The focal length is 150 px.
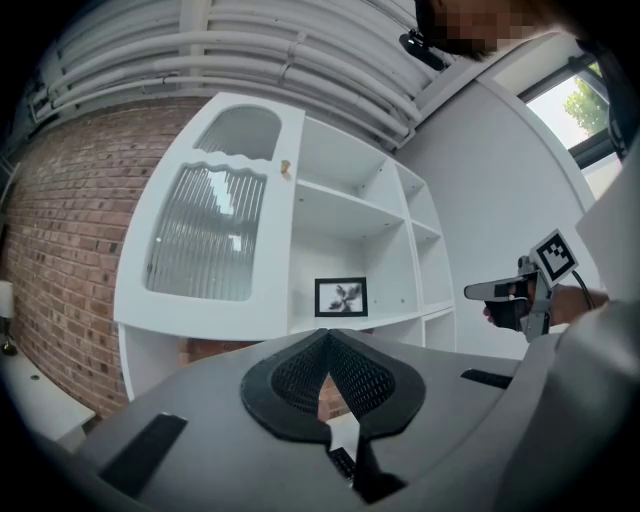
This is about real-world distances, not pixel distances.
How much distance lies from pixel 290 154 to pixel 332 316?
441 millimetres

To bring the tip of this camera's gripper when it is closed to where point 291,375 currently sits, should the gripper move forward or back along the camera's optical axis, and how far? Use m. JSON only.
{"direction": "back", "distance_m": 0.044}

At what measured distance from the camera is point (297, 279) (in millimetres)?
508

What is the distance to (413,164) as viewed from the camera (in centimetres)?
108.6

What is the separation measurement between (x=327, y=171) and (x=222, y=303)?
67.3 centimetres

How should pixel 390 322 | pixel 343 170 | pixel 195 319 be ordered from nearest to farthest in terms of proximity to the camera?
pixel 195 319 < pixel 390 322 < pixel 343 170

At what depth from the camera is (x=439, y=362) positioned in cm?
5.2

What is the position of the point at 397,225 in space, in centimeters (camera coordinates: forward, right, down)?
(51.1, 27.2, -10.8)

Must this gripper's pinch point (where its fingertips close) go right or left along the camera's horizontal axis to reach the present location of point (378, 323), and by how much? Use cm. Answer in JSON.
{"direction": "right", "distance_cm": 12.2}

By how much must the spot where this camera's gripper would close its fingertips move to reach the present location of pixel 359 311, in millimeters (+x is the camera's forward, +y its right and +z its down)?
(296, 96, 106)

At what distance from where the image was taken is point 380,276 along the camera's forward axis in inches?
22.28

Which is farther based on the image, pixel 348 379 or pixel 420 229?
pixel 420 229

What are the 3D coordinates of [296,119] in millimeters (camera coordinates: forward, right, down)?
(363, -79, -410)

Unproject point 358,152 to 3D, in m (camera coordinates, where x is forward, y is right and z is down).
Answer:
(0.552, 0.149, -0.429)

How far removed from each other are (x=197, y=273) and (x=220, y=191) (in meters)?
0.153

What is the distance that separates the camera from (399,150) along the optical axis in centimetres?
122.0

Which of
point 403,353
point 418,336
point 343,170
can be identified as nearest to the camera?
point 403,353

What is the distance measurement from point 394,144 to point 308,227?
1184 mm

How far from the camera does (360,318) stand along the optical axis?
366 mm

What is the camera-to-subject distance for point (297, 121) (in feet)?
1.188

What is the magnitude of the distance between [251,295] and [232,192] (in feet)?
0.628

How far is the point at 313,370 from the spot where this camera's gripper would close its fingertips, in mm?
37

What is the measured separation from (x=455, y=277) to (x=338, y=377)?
3.546ft

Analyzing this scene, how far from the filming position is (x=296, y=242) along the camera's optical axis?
53.5 cm

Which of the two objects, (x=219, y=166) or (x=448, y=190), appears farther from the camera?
(x=448, y=190)

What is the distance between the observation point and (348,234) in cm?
59.8

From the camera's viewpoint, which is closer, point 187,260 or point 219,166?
point 187,260
